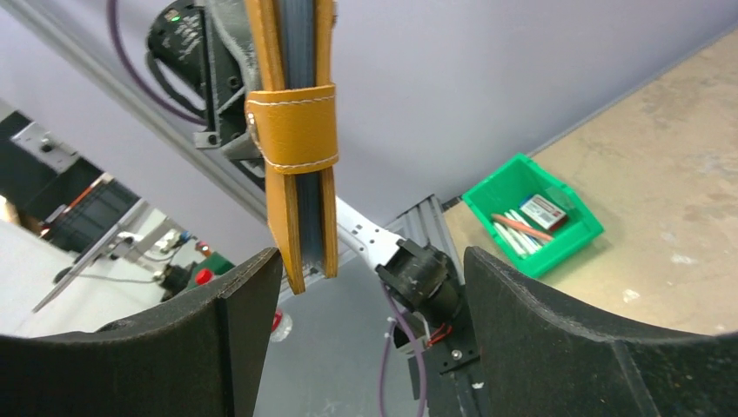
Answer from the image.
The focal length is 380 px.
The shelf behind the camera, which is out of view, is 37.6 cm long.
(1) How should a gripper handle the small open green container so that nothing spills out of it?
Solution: Grip it gently by its rim and keep it level while moving it slowly.
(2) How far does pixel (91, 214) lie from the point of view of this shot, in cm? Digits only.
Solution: 290.2
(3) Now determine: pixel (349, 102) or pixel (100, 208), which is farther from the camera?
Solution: pixel (100, 208)
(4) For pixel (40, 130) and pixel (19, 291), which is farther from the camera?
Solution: pixel (19, 291)
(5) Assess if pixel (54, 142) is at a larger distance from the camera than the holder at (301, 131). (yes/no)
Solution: Yes.
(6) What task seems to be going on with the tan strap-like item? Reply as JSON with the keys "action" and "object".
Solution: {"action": "picking up or moving", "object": "tan strap-like item"}
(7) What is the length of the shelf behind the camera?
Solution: The shelf behind the camera is 37.6 cm long.
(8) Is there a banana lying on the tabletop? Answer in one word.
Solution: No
